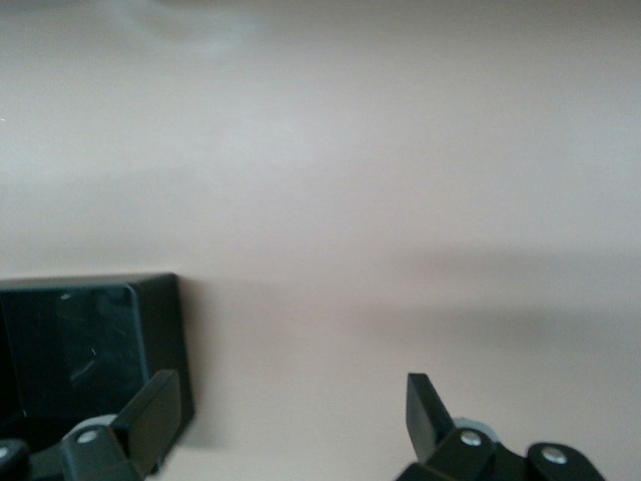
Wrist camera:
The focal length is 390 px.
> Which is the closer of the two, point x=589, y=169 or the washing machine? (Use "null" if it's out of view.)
null
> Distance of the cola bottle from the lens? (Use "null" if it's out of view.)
null
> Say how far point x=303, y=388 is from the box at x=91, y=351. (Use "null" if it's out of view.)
12.5 inches.
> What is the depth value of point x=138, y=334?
17.2 inches.
